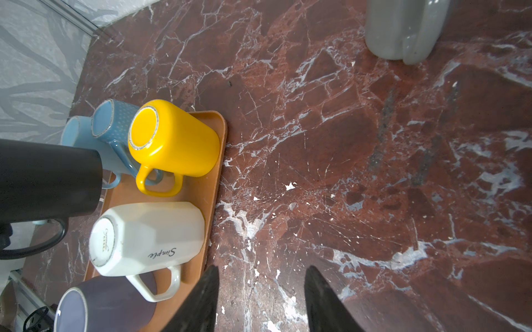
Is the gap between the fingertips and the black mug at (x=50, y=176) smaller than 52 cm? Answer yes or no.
yes
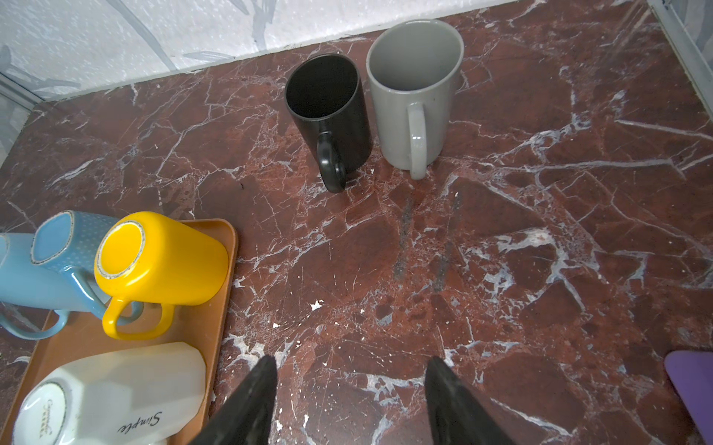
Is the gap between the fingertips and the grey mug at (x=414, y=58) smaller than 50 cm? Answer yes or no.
yes
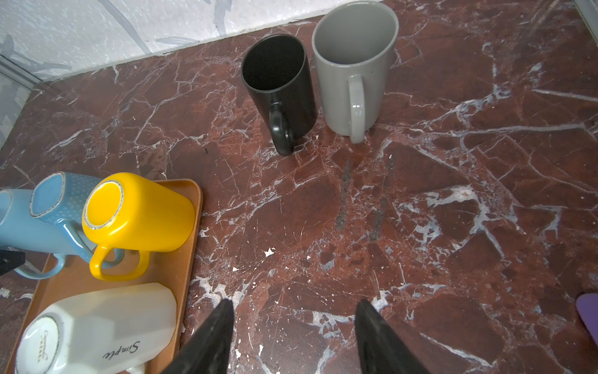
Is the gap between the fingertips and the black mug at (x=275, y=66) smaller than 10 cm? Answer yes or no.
no
